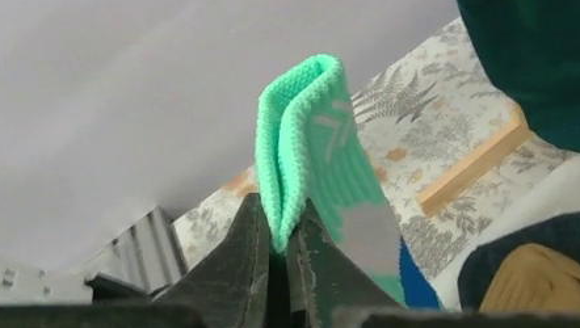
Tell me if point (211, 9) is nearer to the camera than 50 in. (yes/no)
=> Yes.
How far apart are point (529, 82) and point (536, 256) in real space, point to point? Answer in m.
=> 0.105 m.
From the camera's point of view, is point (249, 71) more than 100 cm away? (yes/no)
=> No.
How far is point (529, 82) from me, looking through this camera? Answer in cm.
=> 34.0 cm.
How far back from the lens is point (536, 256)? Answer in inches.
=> 13.5 in.
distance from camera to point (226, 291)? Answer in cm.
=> 8.4 cm.
